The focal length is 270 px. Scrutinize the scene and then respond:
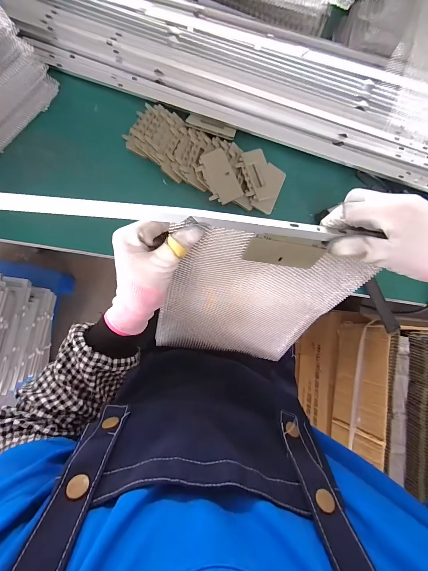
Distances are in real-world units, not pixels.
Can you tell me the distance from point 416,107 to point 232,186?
1.143 feet

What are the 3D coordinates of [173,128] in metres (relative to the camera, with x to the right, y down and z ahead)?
(-0.068, -0.264, 0.455)

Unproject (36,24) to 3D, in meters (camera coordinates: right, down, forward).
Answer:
(-0.285, -0.418, 0.434)

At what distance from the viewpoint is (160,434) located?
9.91 inches

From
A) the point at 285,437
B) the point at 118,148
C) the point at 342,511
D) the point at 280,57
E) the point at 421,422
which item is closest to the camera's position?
the point at 342,511

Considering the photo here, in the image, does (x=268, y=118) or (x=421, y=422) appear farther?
(x=421, y=422)

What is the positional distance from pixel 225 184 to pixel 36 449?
0.423 meters

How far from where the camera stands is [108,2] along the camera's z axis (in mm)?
421

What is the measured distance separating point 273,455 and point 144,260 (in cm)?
22.4

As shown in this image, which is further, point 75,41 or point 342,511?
point 75,41

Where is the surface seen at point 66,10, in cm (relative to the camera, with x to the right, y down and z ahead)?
(-24.4, -45.5, 44.7)

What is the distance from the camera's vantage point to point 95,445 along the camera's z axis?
0.232 m

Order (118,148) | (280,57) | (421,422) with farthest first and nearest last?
(421,422)
(118,148)
(280,57)

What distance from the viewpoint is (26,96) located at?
432 millimetres

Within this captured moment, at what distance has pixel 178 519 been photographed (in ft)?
0.605

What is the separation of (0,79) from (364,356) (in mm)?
838

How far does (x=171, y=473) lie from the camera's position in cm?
21.1

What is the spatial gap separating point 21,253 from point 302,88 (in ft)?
4.049

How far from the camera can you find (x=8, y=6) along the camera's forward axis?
42.9 centimetres

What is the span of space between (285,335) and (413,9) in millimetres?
524

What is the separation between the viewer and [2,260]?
116.8 cm

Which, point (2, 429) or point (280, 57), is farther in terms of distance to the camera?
point (280, 57)

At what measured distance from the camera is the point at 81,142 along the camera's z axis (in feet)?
1.621
